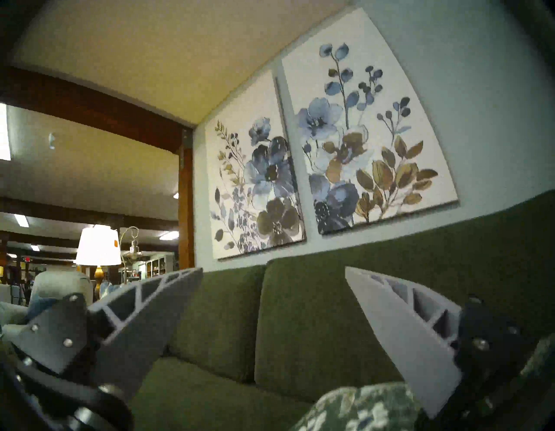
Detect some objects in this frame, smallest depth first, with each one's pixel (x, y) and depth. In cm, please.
1. green sofa: [254, 347]; 70.5 cm
2. floral canvas painting: [372, 153]; 92.4 cm
3. blue pillow: [105, 285]; 100.9 cm
4. floral canvas painting: [255, 206]; 136.8 cm
5. white lamp: [99, 246]; 145.4 cm

